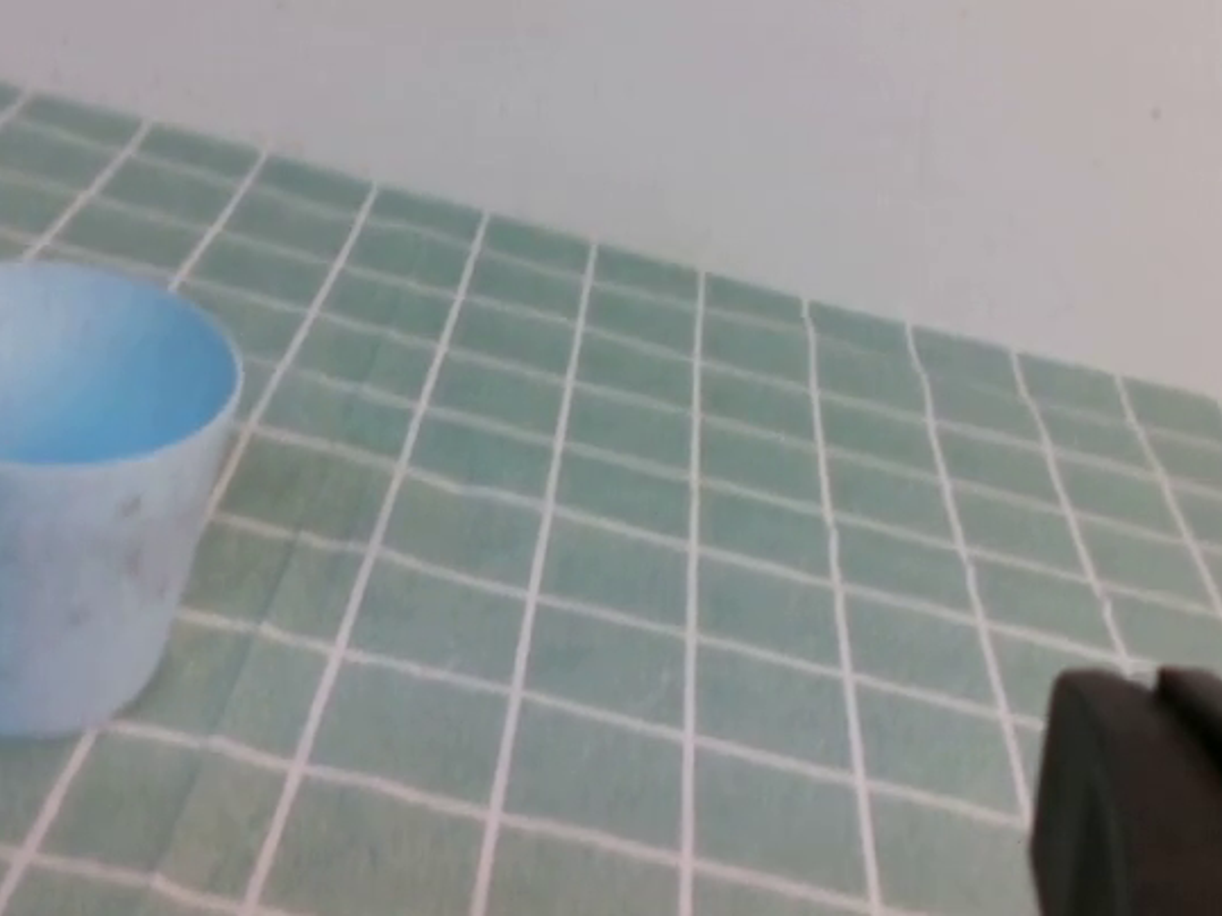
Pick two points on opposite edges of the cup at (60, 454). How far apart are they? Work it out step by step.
Actual size: about 11.0 cm
Endpoints: (60, 264), (60, 733)
Apparent size = 733 - 264 = 469 px
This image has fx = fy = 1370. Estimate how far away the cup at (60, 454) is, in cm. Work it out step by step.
Depth = focal length * actual size / apparent size = 1370 * 11.0 / 469 = 32.1 cm
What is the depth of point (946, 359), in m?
0.61
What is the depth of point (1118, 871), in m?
0.08
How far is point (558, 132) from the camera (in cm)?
58.8
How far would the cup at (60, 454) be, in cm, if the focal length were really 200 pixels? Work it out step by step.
Depth = focal length * actual size / apparent size = 200 * 11.0 / 469 = 4.7 cm
